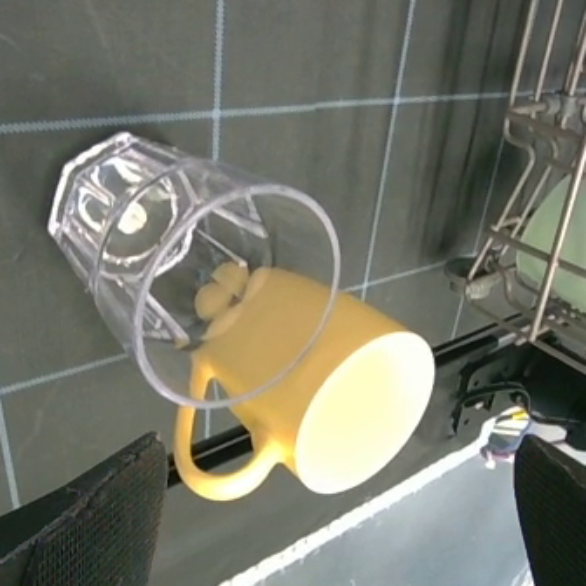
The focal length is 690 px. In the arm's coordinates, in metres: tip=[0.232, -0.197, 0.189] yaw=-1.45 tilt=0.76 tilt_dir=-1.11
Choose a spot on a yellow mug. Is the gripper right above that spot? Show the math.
Yellow mug: at (349, 403)
Going straight down, the gripper lands at: (128, 282)
Error right in the picture ≈ 0.073 m
Error up in the picture ≈ -0.077 m
Picture right, in the arm's axes = (cos(yaw), sin(yaw)) = (cos(-1.45), sin(-1.45)) = (0.121, -0.993)
Picture up, in the arm's axes = (-sin(yaw), cos(yaw)) = (0.993, 0.121)
Move = error right · picture right + error up · picture up = 0.073 · (0.121, -0.993) + (-0.077) · (0.993, 0.121) = (-0.068, -0.082) m
New position = tip + move = (0.232, -0.197) + (-0.068, -0.082) = (0.164, -0.279) m
Distance to move = √((-0.068)² + (-0.082)²) = 0.107 m
Lined up (within 0.02 m)? 0.107 ≥ 0.02, so no
